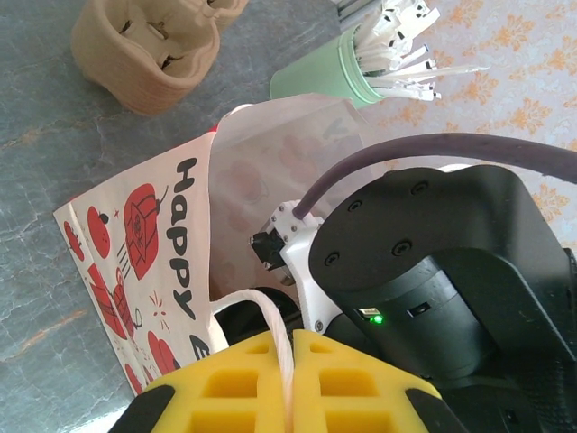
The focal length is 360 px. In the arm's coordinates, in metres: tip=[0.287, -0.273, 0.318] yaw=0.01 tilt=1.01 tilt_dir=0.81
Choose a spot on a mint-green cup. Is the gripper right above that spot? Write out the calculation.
Mint-green cup: at (329, 71)
Going straight down, the gripper lands at: (26, 312)
Offset right in the image ≈ 0.278 m
Offset up in the image ≈ 0.301 m
Image right, in the arm's axes = (cos(yaw), sin(yaw)) = (cos(0.01), sin(0.01)) = (1.000, 0.010)
Image up, in the arm's axes = (-sin(yaw), cos(yaw)) = (-0.010, 1.000)
Move = offset right × image right + offset up × image up = 0.278 × (1.000, 0.010) + 0.301 × (-0.010, 1.000) = (0.275, 0.304) m
Goal = tip + move = (0.287, -0.273) + (0.275, 0.304) = (0.562, 0.031) m
Length of the move = √(0.275² + 0.304²) = 0.410 m
Lined up (within 0.02 m)? 0.410 ≥ 0.02, so no
